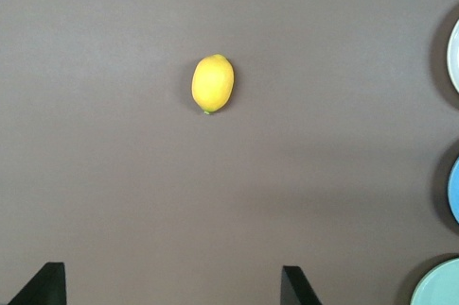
Advance the TCP 54 centimetres along its approach direction: would it remain short of the lemon? Return a boolean.
false
What vertical offset, in the gripper frame, lies between the lemon and the gripper's approach axis?
up by 13.3 centimetres
how far sideways is the lemon from the tool tip
right by 3.5 centimetres
